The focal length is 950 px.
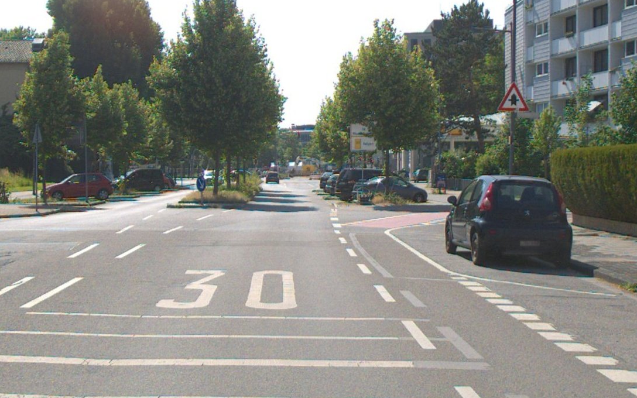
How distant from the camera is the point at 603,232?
73.2 ft

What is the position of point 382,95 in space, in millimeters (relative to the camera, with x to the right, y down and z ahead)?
(2831, -4377, 42012)

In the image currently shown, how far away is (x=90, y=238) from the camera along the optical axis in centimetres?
2048

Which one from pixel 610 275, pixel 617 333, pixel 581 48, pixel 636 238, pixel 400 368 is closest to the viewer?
pixel 400 368

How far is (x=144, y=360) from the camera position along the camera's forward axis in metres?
7.68

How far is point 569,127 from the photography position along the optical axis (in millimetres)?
52211

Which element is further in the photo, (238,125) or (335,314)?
(238,125)

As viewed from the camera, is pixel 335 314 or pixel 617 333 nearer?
pixel 617 333

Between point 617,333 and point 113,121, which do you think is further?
point 113,121

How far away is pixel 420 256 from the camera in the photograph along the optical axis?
1725 cm

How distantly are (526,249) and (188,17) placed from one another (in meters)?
31.0

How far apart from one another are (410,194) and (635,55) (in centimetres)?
1701

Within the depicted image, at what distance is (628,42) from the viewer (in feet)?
181

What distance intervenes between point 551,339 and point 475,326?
881mm

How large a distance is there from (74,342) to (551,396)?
417 cm

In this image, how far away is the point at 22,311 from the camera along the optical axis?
1007 centimetres

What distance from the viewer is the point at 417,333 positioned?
9052mm

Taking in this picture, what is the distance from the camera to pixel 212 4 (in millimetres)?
43192

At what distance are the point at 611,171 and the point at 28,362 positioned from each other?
54.7ft

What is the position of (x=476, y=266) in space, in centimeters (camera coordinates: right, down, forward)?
(255, 104, 1545)

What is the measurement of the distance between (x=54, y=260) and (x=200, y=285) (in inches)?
167

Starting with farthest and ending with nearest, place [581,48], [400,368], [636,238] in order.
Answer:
1. [581,48]
2. [636,238]
3. [400,368]

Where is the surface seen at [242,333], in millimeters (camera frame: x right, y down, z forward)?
(-724, 1206, 8934)
